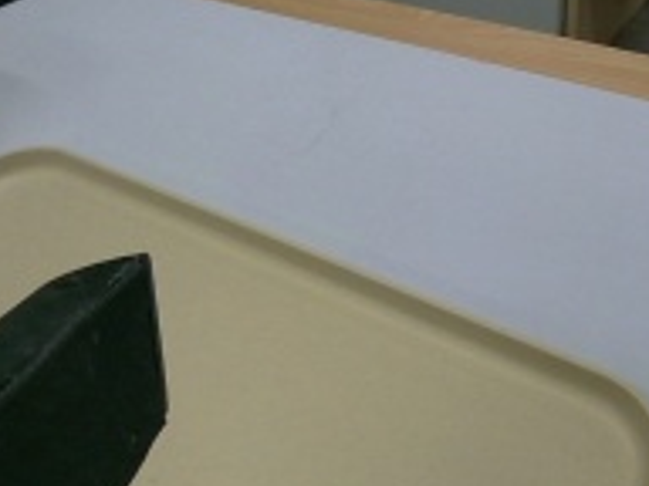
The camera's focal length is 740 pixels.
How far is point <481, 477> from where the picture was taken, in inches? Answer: 10 inches
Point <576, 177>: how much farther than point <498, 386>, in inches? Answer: 4 inches
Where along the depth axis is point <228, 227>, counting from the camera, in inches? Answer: 14 inches
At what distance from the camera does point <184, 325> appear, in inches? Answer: 13 inches
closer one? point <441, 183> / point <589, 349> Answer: Point <589, 349>
